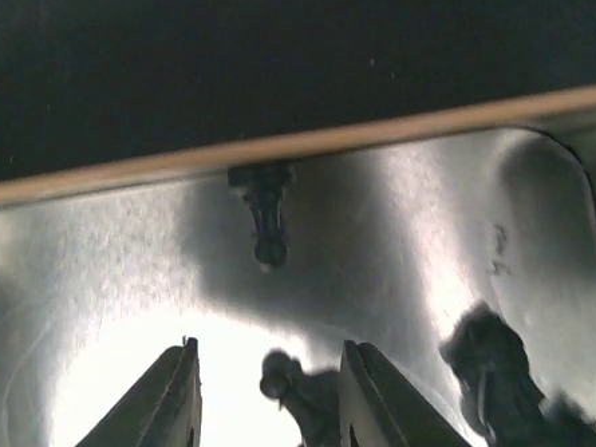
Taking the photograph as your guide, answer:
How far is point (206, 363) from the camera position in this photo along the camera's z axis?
5.27 inches

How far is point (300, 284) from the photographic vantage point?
13.2cm

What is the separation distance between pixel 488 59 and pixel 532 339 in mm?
68

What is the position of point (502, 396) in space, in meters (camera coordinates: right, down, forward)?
(0.045, 0.038, 0.123)

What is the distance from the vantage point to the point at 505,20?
13.0cm

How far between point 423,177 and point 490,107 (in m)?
0.04

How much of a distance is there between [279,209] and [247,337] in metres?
0.04

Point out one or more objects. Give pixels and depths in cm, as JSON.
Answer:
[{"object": "gold tin", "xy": [233, 150], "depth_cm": 8.1}]

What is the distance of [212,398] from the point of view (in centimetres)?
13.4

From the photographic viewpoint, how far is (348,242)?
131 mm

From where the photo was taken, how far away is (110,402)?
135mm

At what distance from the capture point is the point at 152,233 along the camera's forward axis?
13.2 cm

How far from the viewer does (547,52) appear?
13.1cm

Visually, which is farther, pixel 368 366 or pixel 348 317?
pixel 348 317

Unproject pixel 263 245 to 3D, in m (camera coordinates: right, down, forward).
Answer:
(-0.008, 0.005, 0.120)

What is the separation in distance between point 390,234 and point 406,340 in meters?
0.03

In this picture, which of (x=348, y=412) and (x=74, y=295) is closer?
(x=348, y=412)

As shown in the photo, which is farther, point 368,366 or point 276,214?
point 276,214
